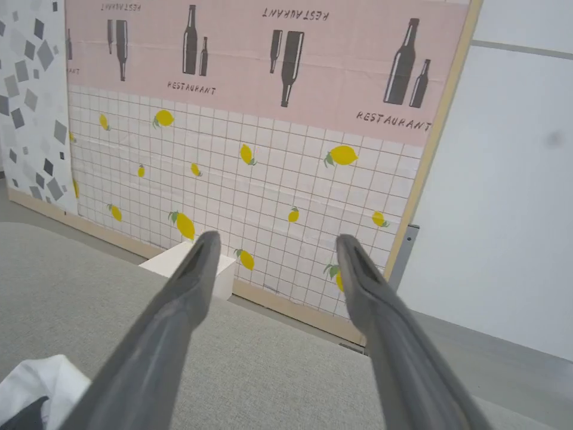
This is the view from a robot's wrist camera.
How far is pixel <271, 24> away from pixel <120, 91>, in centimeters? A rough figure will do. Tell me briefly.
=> Straight-line distance, pixel <271, 24> to pixel <120, 91>: 58 centimeters.
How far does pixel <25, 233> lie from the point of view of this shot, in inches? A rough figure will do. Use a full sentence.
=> From the lens, pixel <25, 233> is about 20 inches away.
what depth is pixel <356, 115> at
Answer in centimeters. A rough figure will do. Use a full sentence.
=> From where the picture was taken, pixel <356, 115> is about 75 centimeters away.
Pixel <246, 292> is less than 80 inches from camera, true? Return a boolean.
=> True
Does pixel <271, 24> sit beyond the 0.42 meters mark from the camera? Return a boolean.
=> True
